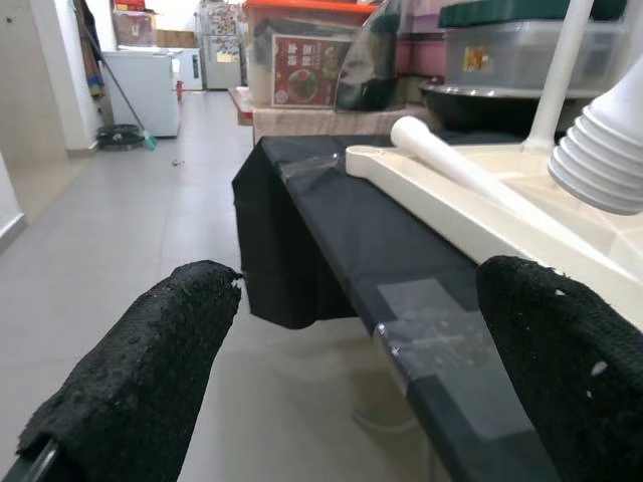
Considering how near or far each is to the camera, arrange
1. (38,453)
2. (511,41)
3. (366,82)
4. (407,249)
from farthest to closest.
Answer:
(366,82)
(511,41)
(407,249)
(38,453)

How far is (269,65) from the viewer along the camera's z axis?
1.21 meters

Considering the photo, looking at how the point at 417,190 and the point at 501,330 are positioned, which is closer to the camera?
the point at 501,330

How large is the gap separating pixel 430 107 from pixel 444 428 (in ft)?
3.37

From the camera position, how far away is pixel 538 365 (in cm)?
7.7

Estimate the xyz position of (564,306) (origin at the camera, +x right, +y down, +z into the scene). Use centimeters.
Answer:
(4.3, 1.1, 7.3)

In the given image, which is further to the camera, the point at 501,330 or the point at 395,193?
the point at 395,193

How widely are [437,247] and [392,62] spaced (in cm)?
105.3

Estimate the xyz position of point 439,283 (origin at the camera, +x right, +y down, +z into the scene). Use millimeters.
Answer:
(100, 36, 361)

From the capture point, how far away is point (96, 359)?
6.1 centimetres

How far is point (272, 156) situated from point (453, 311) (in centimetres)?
50.5

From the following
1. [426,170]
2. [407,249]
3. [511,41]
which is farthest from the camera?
[511,41]

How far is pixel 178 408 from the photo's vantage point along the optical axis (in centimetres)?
7.0

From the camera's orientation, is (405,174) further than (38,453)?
Yes

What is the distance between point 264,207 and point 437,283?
598 millimetres

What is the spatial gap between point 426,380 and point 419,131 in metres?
0.44

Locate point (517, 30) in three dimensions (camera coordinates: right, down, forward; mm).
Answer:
(422, -464, 895)

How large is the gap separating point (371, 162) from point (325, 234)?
21.5 centimetres

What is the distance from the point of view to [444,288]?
35.4cm

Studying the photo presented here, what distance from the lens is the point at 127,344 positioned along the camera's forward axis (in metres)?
0.06

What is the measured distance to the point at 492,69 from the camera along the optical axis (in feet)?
3.25

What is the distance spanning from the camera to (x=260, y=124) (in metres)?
1.22

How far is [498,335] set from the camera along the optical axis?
3.70 inches
